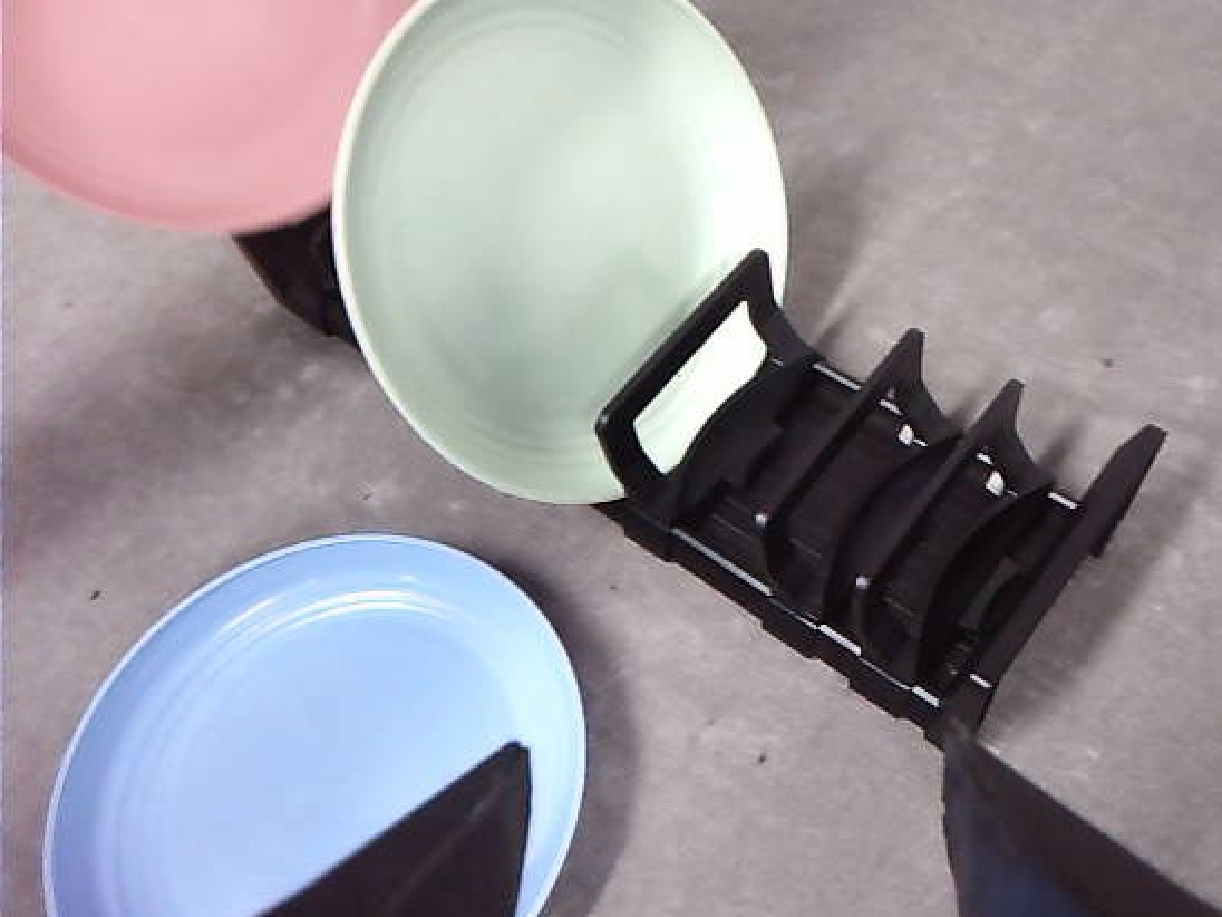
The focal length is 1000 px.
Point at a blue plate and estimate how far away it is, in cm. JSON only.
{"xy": [319, 690], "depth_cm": 40.0}
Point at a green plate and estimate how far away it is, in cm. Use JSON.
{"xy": [558, 166], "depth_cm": 39.5}
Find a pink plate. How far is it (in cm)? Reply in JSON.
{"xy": [170, 112], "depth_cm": 42.0}
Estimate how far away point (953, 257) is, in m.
0.495
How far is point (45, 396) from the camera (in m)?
0.496
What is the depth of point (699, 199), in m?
0.438
